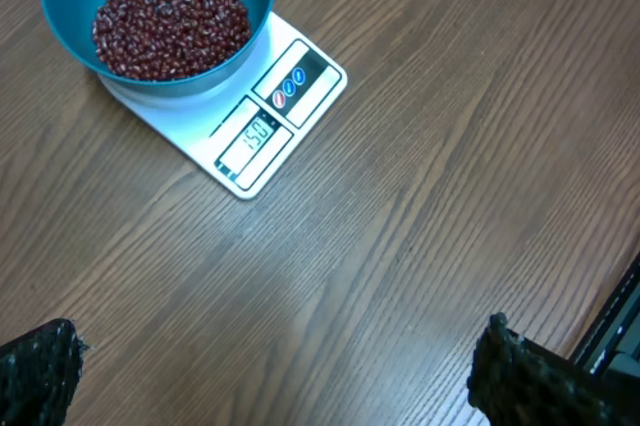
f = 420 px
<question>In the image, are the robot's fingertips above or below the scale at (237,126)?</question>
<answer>below</answer>
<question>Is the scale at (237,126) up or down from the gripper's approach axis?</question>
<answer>down</answer>
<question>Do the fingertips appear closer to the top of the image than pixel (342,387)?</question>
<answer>yes</answer>
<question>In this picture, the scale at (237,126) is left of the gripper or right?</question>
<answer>left</answer>
